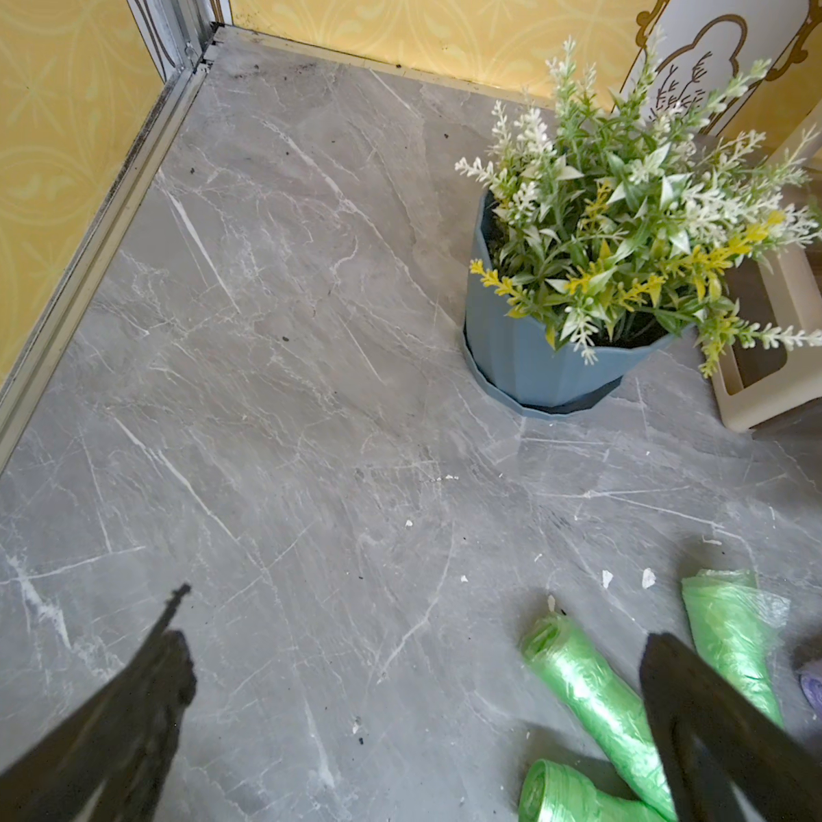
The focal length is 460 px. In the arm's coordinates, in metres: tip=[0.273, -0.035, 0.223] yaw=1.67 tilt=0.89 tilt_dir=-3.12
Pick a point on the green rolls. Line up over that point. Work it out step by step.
Green rolls: at (595, 690)
Where the gripper would land: (379, 629)
Offset right in the picture ≈ 0.122 m
Offset up in the picture ≈ -0.029 m
Picture right, in the arm's axes = (cos(yaw), sin(yaw)) = (cos(1.67), sin(1.67)) = (-0.099, 0.995)
Picture up, in the arm's axes = (-sin(yaw), cos(yaw)) = (-0.995, -0.099)
Move = offset right × picture right + offset up × picture up = 0.122 × (-0.099, 0.995) + (-0.029) × (-0.995, -0.099) = (0.017, 0.124) m
Goal = tip + move = (0.273, -0.035) + (0.017, 0.124) = (0.290, 0.089) m
Distance to move = √(0.017² + 0.124²) = 0.125 m
Already lined up (within 0.02 m)? 0.125 ≥ 0.02, so no
